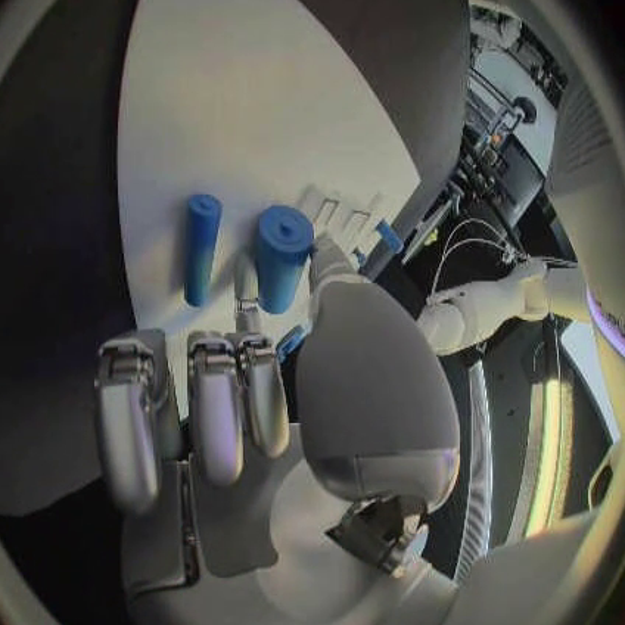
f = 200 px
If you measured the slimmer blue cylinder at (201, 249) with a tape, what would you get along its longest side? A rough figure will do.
5 cm
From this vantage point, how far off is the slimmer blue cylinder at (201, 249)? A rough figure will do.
8 cm
